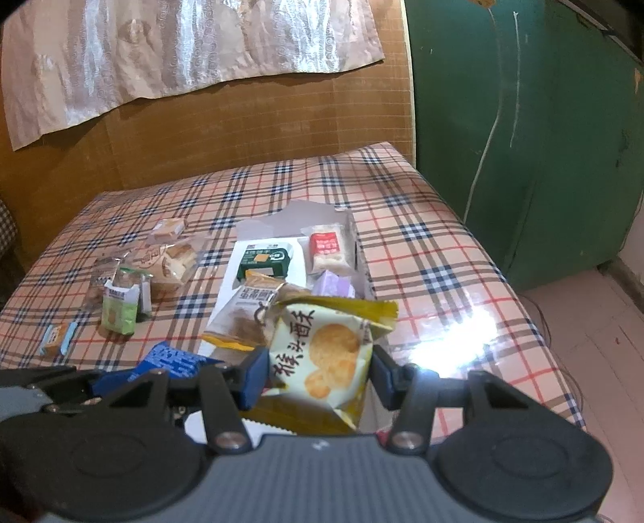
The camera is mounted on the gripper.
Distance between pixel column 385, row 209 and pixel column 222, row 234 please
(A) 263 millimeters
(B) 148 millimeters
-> (A) 263 millimeters
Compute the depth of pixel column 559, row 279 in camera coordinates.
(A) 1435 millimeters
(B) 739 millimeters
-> (B) 739 millimeters
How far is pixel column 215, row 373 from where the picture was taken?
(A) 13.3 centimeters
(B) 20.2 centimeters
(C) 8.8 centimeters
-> (C) 8.8 centimeters
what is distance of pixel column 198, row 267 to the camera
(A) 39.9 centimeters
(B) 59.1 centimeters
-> (A) 39.9 centimeters
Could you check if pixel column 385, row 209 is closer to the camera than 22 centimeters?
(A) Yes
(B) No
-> (B) No
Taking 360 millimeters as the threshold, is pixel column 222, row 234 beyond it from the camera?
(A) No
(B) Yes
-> (B) Yes
